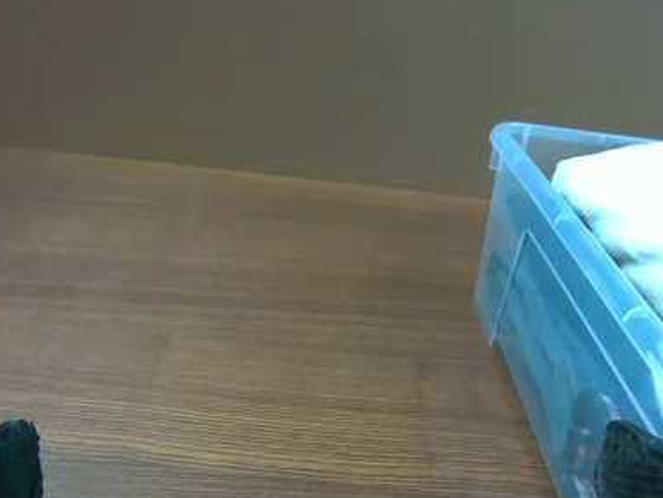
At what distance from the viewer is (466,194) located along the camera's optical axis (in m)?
0.628

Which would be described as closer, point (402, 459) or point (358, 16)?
point (402, 459)

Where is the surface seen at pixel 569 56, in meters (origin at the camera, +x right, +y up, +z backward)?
(0.228, 0.185, -0.552)

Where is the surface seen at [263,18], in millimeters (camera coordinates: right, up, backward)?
(-64, 216, -539)

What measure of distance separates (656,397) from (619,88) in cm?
46.3

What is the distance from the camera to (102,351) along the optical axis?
0.355m

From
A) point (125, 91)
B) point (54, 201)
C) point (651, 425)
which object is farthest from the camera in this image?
point (125, 91)

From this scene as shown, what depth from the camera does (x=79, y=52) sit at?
1.825 feet

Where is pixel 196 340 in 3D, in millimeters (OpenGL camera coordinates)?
(-88, -59, -373)

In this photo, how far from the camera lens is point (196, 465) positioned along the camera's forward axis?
0.958 ft

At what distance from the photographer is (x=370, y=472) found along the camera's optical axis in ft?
0.988

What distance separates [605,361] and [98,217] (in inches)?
16.23

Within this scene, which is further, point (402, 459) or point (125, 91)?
point (125, 91)

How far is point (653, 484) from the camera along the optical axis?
8.0cm

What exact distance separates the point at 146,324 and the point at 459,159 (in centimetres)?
37.3

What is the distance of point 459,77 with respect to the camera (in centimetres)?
56.5

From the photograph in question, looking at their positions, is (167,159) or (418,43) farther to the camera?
(167,159)

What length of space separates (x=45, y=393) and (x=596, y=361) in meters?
0.285

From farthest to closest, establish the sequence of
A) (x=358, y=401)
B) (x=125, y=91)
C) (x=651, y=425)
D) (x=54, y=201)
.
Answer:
(x=125, y=91) → (x=54, y=201) → (x=358, y=401) → (x=651, y=425)

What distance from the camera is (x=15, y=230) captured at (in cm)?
46.3

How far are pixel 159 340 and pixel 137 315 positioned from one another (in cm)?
3.1

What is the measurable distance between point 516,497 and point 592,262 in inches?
5.38

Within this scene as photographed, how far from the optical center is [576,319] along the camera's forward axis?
10.55 inches
